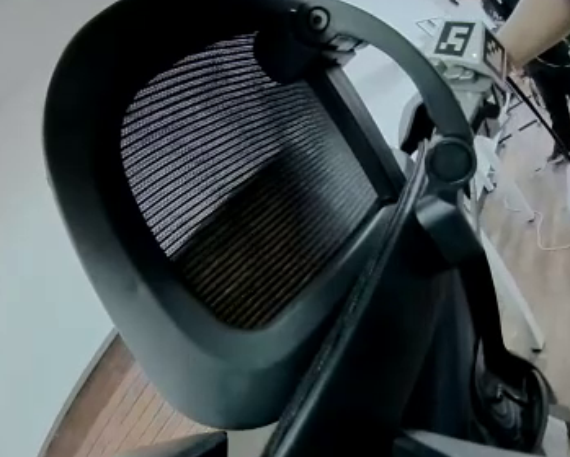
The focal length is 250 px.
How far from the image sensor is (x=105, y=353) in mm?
851

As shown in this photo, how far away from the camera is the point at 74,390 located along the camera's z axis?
0.727m

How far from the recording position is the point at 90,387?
78.4cm

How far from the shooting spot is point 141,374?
0.872 m

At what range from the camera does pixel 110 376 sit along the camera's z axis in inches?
32.69
